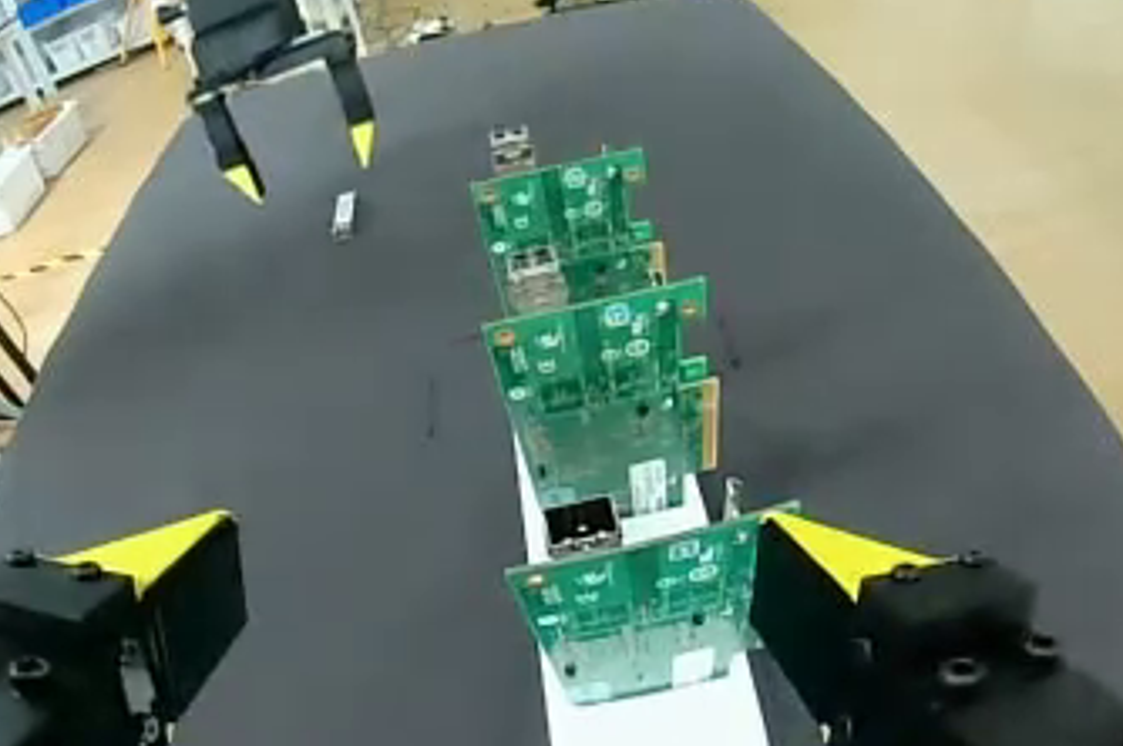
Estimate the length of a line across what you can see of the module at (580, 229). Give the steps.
Physical span ~ 5.7 cm
Edge pixels: (487, 249), (632, 218)
Apparent span = sqrt((632 - 487)**2 + (249 - 218)**2) = 148 px
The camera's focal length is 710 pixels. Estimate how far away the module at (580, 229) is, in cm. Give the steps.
Depth = focal length * physical span / apparent span = 710 * 5.7 / 148 = 27.3 cm
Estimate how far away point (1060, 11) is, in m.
2.15
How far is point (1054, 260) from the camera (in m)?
1.27
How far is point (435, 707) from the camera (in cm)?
24.8
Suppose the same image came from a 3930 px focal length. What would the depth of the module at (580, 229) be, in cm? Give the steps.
Depth = focal length * physical span / apparent span = 3930 * 5.7 / 148 = 151.4 cm
